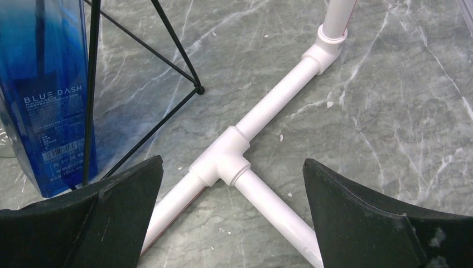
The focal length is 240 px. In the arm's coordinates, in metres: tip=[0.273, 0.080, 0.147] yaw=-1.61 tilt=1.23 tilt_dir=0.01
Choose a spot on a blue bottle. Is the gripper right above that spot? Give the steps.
Blue bottle: pixel (43, 44)
Spot straight below the gripper: (250, 187)
Offset right in the picture ≈ -0.140 m
Offset up in the picture ≈ 0.089 m
Picture right, in the arm's axes = (cos(yaw), sin(yaw)) = (cos(-1.61), sin(-1.61)) = (-0.039, -0.999)
Picture up, in the arm's axes = (-sin(yaw), cos(yaw)) = (0.999, -0.039)
Move = offset right × picture right + offset up × picture up = -0.140 × (-0.039, -0.999) + 0.089 × (0.999, -0.039) = (0.094, 0.136) m
Goal = tip + move = (0.273, 0.080) + (0.094, 0.136) = (0.367, 0.216) m
Distance to move = √(0.094² + 0.136²) = 0.165 m
Lined up (within 0.02 m)? 0.165 ≥ 0.02, so no
